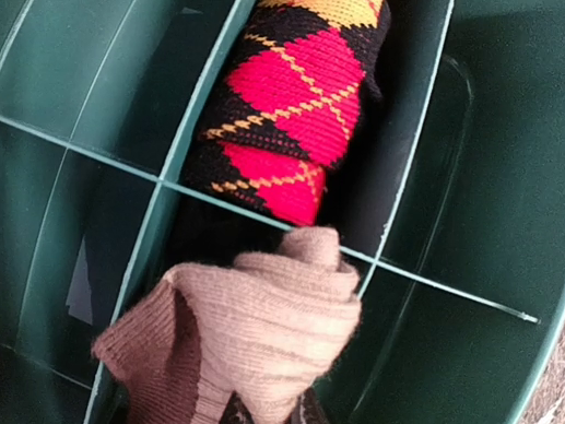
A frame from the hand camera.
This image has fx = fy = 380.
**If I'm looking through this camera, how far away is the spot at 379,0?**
about 10.5 cm

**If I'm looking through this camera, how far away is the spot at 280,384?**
about 7.6 cm

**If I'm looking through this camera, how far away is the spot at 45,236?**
about 14.1 cm

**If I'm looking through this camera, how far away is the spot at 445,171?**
about 16.8 cm

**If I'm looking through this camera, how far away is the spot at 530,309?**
about 10.0 cm

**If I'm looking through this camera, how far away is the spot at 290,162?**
about 10.2 cm

